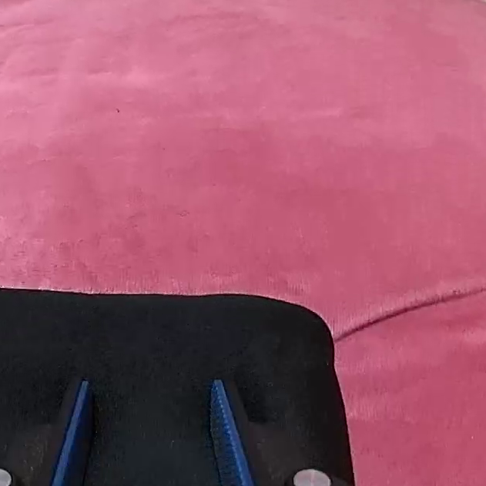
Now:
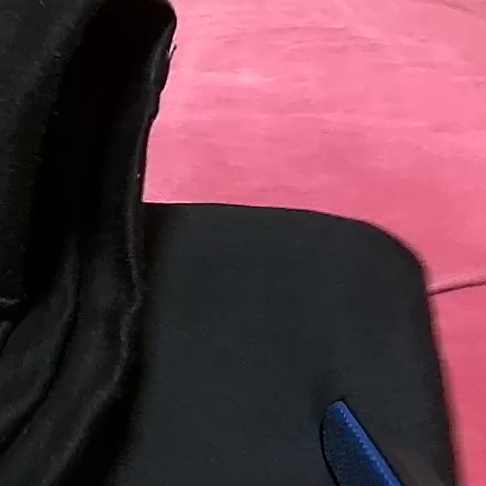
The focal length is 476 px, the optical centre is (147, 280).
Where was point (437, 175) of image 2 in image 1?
[354, 172]
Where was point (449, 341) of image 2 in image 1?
[373, 392]
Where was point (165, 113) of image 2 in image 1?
[32, 130]
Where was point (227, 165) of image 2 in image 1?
[97, 186]
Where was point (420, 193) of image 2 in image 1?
[334, 198]
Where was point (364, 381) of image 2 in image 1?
out of view
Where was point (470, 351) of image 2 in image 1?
[401, 402]
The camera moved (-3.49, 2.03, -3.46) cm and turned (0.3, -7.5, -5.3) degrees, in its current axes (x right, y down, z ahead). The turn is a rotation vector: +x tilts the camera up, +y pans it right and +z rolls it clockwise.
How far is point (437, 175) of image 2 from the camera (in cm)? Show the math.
Same point in image 1: (354, 172)
Lens distortion: too large to triangulate
Depth by eye ≈ 24.5 cm
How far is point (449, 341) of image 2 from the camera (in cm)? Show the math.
Same point in image 1: (373, 392)
Lens distortion: too large to triangulate
Depth by eye ≈ 16.5 cm
